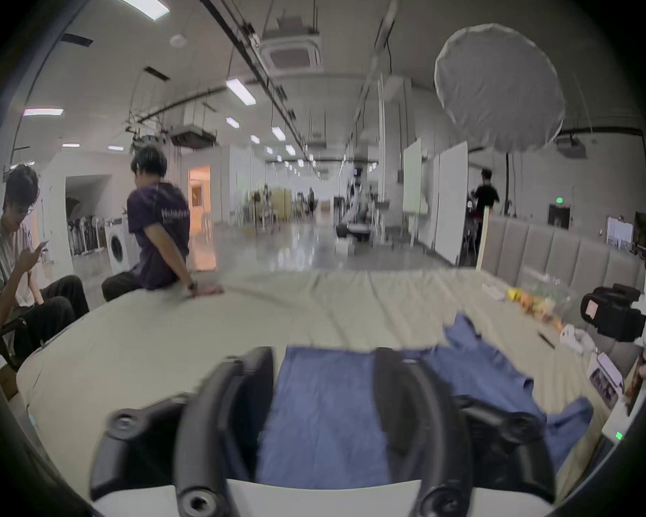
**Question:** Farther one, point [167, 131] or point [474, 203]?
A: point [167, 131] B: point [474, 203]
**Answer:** A

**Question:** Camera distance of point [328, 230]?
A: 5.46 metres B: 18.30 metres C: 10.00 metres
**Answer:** A

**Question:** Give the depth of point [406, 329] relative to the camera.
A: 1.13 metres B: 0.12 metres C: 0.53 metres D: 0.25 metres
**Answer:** C

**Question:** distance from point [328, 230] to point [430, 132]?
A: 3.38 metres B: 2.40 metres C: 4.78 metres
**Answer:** C

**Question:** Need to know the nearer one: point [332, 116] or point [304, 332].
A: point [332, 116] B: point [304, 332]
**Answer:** B

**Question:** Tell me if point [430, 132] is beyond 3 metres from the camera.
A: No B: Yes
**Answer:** B

